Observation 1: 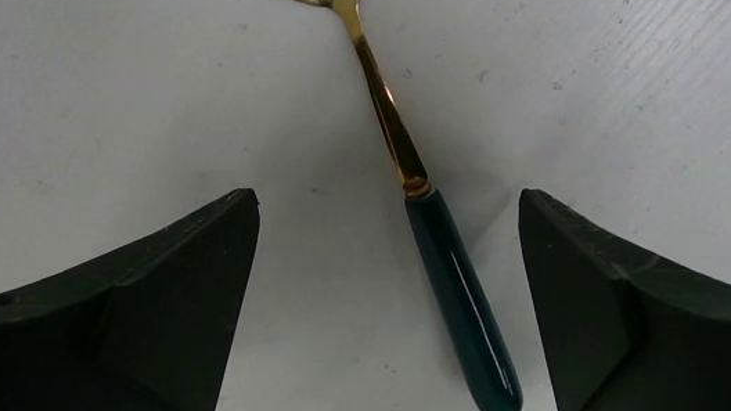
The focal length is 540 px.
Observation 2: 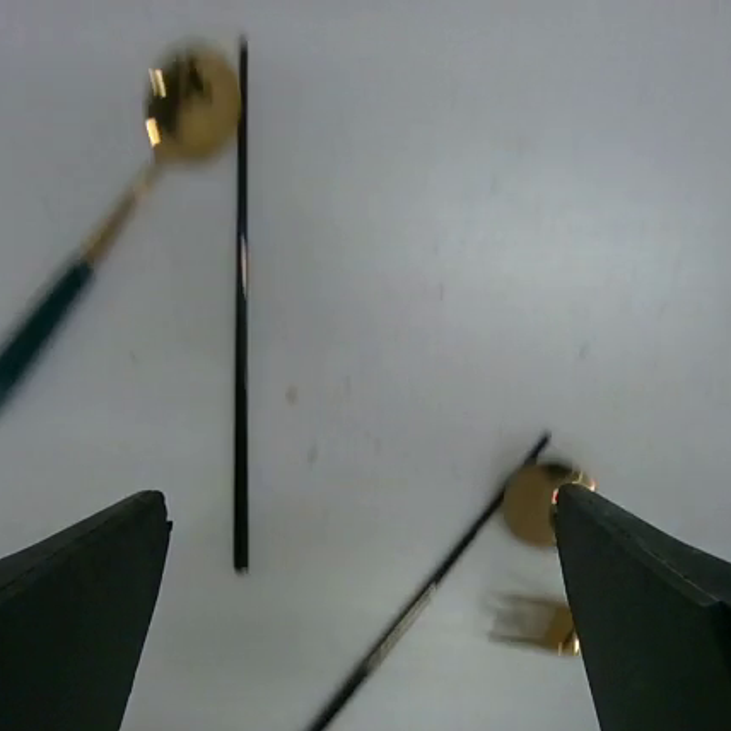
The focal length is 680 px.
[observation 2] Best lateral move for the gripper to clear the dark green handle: right.
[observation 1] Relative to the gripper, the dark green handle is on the right.
